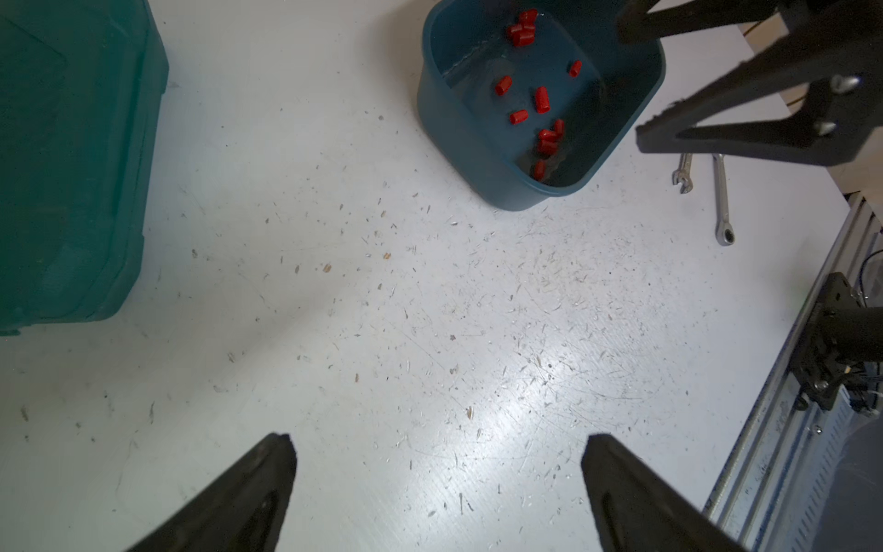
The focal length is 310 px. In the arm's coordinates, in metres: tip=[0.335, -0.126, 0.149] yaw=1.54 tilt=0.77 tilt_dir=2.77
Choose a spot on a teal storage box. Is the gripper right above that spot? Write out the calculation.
Teal storage box: pixel (84, 64)
Where the gripper would land: (382, 396)
Gap right in the image ≈ -0.164 m
Gap up in the image ≈ 0.159 m
Image right, in the arm's axes = (cos(yaw), sin(yaw)) = (cos(1.54), sin(1.54)) = (0.031, 1.000)
Image up, in the arm's axes = (-sin(yaw), cos(yaw)) = (-1.000, 0.031)
Move = gap right * image right + gap up * image up = -0.164 * (0.031, 1.000) + 0.159 * (-1.000, 0.031) = (-0.164, -0.159) m
New position = tip + move = (0.335, -0.126) + (-0.164, -0.159) = (0.171, -0.285) m
Length of the move = sqrt((-0.164)^2 + (-0.159)^2) = 0.228 m
Lined up (within 0.02 m)? 0.228 >= 0.02, so no
